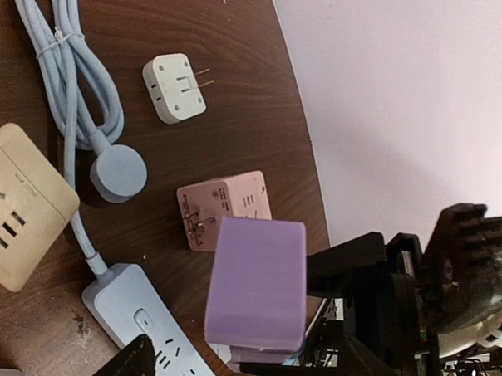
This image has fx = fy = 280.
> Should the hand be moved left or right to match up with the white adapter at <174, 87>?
left
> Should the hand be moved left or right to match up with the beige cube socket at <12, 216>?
left
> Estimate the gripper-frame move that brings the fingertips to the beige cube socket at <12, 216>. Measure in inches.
left by 3.9 in; up by 1.8 in; forward by 0.7 in
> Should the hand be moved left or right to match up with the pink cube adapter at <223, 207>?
left
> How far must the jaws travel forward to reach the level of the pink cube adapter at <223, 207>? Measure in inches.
5.5 in
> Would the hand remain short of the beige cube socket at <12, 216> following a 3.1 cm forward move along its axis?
no
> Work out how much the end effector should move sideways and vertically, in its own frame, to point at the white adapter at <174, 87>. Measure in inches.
left by 2.6 in; up by 3.5 in
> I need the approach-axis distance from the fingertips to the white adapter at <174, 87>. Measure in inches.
7.6 in
